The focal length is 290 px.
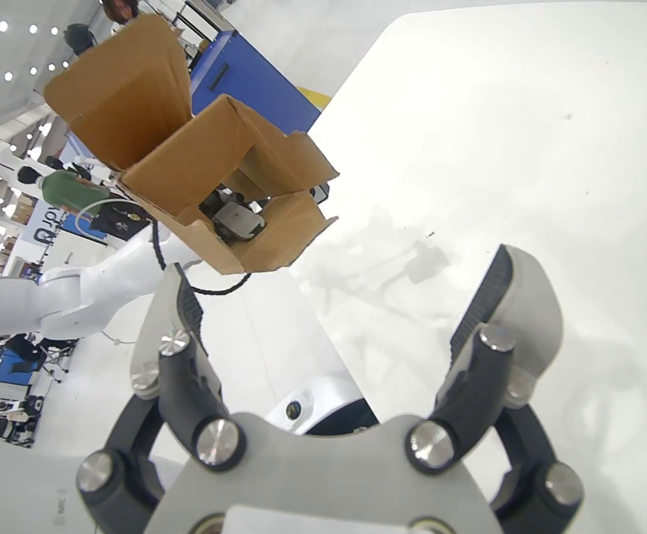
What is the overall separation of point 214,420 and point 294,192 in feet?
0.54

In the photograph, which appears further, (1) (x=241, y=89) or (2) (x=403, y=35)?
(1) (x=241, y=89)

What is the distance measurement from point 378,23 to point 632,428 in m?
2.74

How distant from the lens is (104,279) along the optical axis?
17.36 inches

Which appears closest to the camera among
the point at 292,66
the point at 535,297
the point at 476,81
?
the point at 535,297

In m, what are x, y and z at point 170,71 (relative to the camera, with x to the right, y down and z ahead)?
(-0.090, -0.116, 0.160)

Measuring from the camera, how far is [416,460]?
55 mm

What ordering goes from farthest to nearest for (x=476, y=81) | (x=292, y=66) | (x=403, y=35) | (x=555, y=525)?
(x=292, y=66), (x=403, y=35), (x=476, y=81), (x=555, y=525)

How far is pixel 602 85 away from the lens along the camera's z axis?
30.0 cm

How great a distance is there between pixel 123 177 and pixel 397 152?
0.43 m

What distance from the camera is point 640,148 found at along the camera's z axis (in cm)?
26.1

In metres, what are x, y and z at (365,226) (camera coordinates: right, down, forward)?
(0.074, -0.066, 0.470)

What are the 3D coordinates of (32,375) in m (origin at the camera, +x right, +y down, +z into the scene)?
(-4.768, 1.802, 4.547)

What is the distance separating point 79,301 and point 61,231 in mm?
5348

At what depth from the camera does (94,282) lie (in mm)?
449

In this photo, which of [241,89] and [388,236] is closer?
[388,236]

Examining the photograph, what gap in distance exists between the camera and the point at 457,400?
6.3cm

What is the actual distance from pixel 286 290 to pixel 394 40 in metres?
1.36

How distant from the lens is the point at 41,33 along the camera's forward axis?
170.63 inches

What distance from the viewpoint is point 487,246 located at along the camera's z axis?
33.3 centimetres

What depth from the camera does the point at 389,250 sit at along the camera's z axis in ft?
1.39

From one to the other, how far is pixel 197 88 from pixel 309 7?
3318 millimetres
